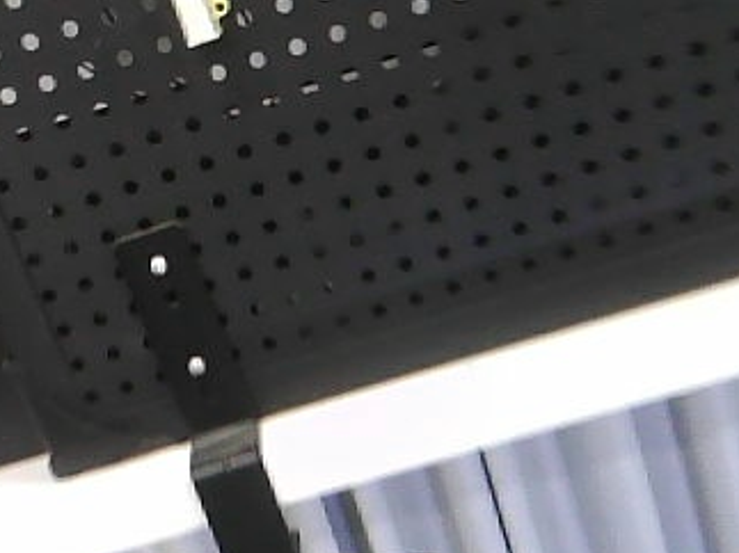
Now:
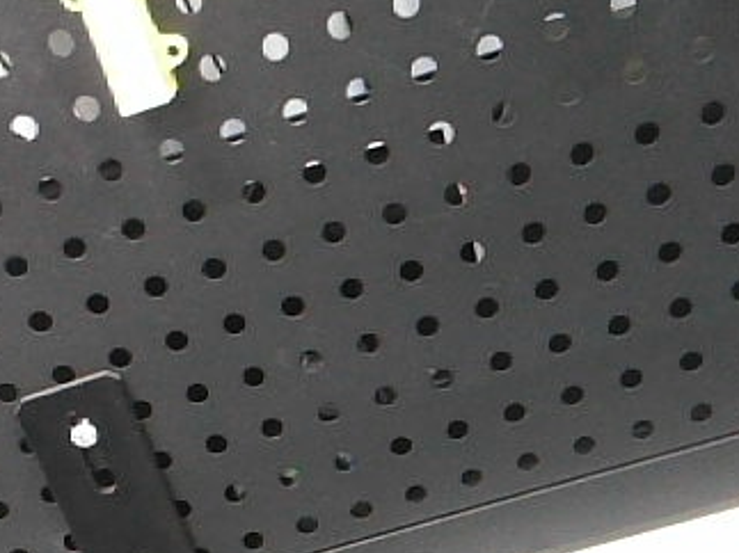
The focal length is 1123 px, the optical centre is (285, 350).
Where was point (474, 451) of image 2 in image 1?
[418, 281]
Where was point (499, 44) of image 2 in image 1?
[426, 3]
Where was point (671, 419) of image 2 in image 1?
[548, 258]
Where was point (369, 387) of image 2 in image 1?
[346, 234]
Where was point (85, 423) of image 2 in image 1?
[159, 258]
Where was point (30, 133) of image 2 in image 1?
[128, 61]
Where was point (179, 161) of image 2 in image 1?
[223, 79]
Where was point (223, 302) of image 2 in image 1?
[250, 175]
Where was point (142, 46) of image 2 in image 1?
[200, 4]
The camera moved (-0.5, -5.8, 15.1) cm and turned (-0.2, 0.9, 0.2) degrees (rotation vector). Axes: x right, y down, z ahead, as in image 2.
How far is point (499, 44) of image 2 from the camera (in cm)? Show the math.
In image 1: (426, 3)
Lens distortion: small
With the camera's turn undone = (426, 3) rotated by (0.2, -0.9, -0.2) degrees = (407, -1)
Disparity in x = 407 - 499 = -92 px
Pixels from centre = 407 - 285 = 122 px
Depth = (focal length * move right - pixels from centre * move ahead) / disparity = (1123 * (-0.5) - 122 * 15.1) / (-92) = (-561.5 - 1842.2) / (-92) = -2403.7 / (-92) = 26.1 cm
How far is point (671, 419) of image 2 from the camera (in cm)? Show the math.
In image 1: (548, 258)
Lens distortion: small
With the camera's turn undone = (548, 258) rotated by (0.2, -0.9, -0.2) degrees = (529, 254)
Disparity in y = 254 - 419 = -165 px
Pixels from centre = 254 - 350 = -96 px
Depth = (focal length * move down - pixels from centre * move ahead) / disparity = (1123 * (-5.8) - (-96) * 15.1) / (-165) = (-6513.4 - (-1449.6)) / (-165) = -5063.8 / (-165) = 30.7 cm
